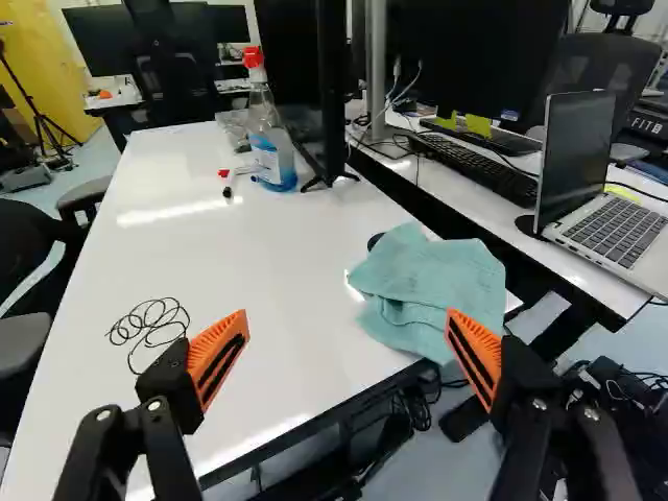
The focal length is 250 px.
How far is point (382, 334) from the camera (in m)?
0.308
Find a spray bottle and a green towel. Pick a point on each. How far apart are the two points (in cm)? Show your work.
Spray bottle: pixel (271, 145), depth ≈ 52.2 cm
Green towel: pixel (434, 292), depth ≈ 30.5 cm
Gap in the image plane ≈ 38.4 cm
Depth gap = 52.2 − 30.5 = 21.7 cm
Straight-line distance = √(gap in the image plane² + depth gap²) = √(38.4² + 21.7²) = 44.1 cm
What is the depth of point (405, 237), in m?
0.385
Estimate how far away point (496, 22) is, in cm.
48.5
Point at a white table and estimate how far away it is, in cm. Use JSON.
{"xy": [219, 261], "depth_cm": 41.5}
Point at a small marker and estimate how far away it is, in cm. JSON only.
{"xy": [228, 185], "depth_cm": 59.7}
